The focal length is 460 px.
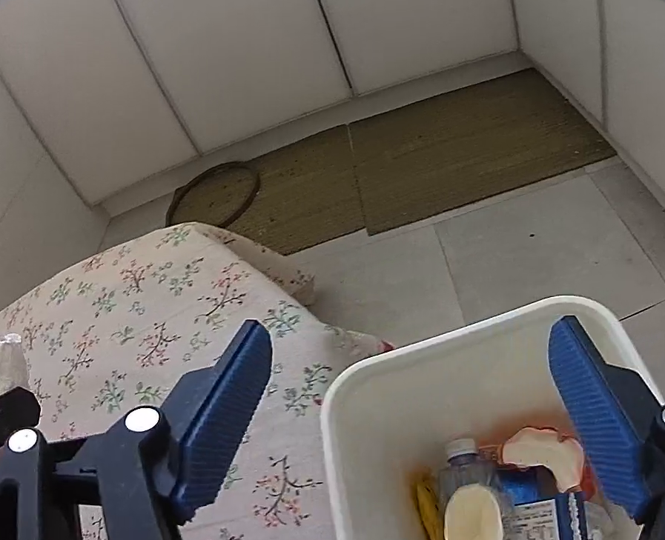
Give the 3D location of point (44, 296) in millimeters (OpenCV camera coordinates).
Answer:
(-421, 52, 567)

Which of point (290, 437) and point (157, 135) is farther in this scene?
point (157, 135)

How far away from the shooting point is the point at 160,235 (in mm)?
559

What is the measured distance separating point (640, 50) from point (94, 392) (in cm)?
75.5

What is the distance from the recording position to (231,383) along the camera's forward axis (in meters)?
0.09

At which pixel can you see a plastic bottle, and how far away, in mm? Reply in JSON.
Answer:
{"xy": [465, 462], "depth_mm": 418}

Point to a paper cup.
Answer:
(476, 529)

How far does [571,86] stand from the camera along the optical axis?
705mm

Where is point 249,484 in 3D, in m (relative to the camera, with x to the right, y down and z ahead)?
(-0.066, 0.160, 0.311)

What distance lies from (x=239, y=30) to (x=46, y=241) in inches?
26.84

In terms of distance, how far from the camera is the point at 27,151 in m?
0.94

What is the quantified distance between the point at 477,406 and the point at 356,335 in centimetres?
12.7

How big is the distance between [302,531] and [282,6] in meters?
0.89

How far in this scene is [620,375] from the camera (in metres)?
0.08

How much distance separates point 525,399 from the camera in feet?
1.24

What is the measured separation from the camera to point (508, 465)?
398 mm

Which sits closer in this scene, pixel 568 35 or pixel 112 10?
pixel 568 35

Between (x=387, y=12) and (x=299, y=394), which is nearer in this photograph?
(x=299, y=394)

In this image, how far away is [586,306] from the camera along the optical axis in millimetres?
291
